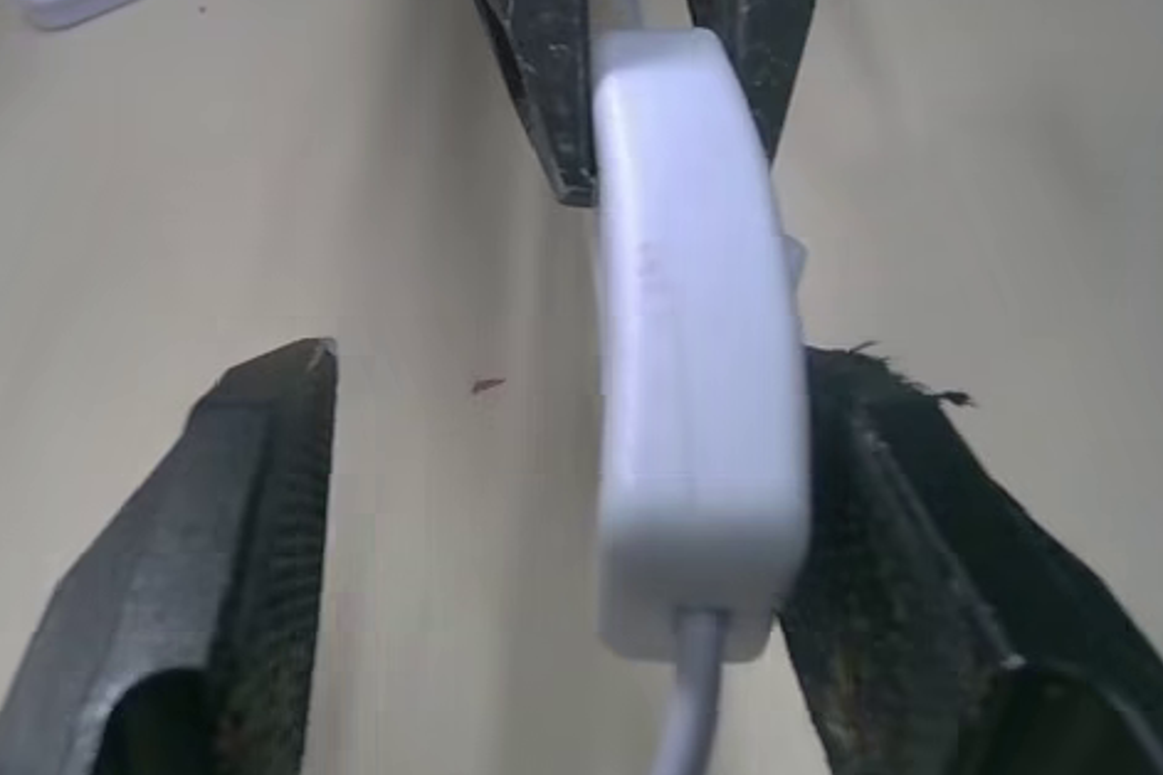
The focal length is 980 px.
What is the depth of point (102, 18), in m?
0.305
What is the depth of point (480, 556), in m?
0.176
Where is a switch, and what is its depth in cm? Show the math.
Position in the image: (697, 327)
Edges: (601, 345), (801, 343)
Size in pixels = √((801 − 601)² + (345 − 343)²) = 200 px
Physical size ≈ 1.4 cm
Distance = focal length × physical size ÷ size in pixels = 980 × 1.4 ÷ 200 = 6.9 cm
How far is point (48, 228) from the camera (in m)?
0.250
